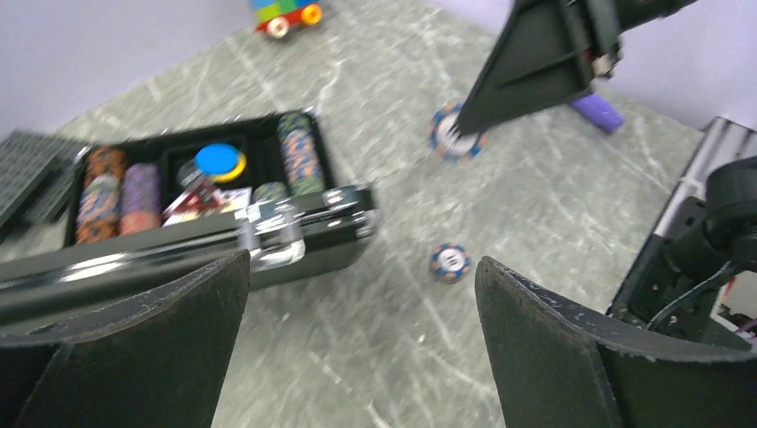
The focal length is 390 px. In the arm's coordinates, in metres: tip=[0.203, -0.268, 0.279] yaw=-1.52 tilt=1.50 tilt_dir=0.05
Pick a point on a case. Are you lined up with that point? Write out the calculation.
Case: pixel (306, 234)
Where the gripper would land if lowered vertically: (360, 392)
Offset right in the picture ~ -0.030 m
Offset up in the picture ~ 0.038 m
Picture right, in the arm's axes = (cos(yaw), sin(yaw)) = (cos(-1.52), sin(-1.52)) = (0.051, -0.999)
Picture up, in the arm's axes = (-sin(yaw), cos(yaw)) = (0.999, 0.051)
Move = offset right * picture right + offset up * picture up = -0.030 * (0.051, -0.999) + 0.038 * (0.999, 0.051) = (0.036, 0.032) m
Goal = tip + move = (0.203, -0.268) + (0.036, 0.032) = (0.239, -0.236) m
Distance to move = sqrt(0.036**2 + 0.032**2) = 0.048 m
Lined up (within 0.02 m)? 0.048 >= 0.02, so no
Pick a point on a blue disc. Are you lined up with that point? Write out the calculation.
Blue disc: pixel (216, 160)
Where the gripper would land if lowered vertically: (360, 392)
Offset right in the picture ~ -0.191 m
Offset up in the picture ~ 0.262 m
Picture right, in the arm's axes = (cos(yaw), sin(yaw)) = (cos(-1.52), sin(-1.52)) = (0.051, -0.999)
Picture up, in the arm's axes = (-sin(yaw), cos(yaw)) = (0.999, 0.051)
Move = offset right * picture right + offset up * picture up = -0.191 * (0.051, -0.999) + 0.262 * (0.999, 0.051) = (0.252, 0.204) m
Goal = tip + move = (0.203, -0.268) + (0.252, 0.204) = (0.455, -0.064) m
Distance to move = sqrt(0.252**2 + 0.204**2) = 0.324 m
Lined up (within 0.02 m)? 0.324 >= 0.02, so no
